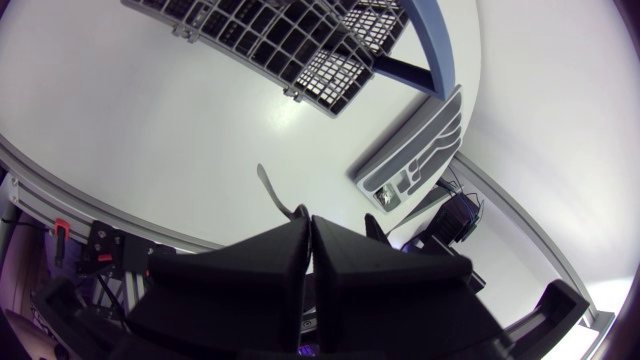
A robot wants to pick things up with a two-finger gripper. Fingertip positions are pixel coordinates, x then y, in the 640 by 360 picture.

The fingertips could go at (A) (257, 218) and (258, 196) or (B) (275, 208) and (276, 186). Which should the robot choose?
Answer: B

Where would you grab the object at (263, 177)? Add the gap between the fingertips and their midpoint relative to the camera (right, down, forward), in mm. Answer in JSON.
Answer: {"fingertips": [[263, 201], [285, 194]], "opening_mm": 34, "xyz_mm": [-50, 49, 311]}

